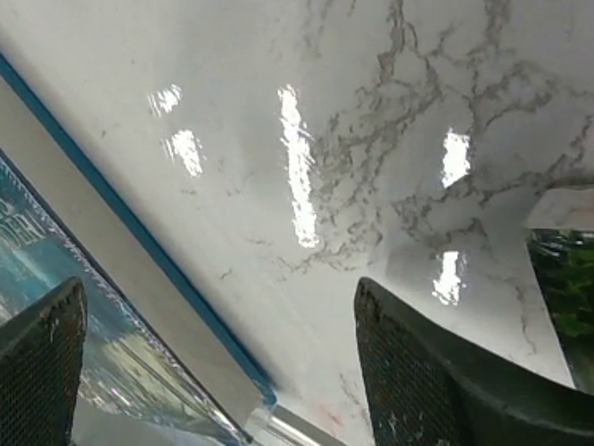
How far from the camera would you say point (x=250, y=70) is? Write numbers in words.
thirteen centimetres
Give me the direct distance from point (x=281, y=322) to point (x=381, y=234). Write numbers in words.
seven centimetres
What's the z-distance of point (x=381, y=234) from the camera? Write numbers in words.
fifteen centimetres
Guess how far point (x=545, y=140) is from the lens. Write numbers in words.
eleven centimetres
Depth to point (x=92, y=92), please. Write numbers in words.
eighteen centimetres
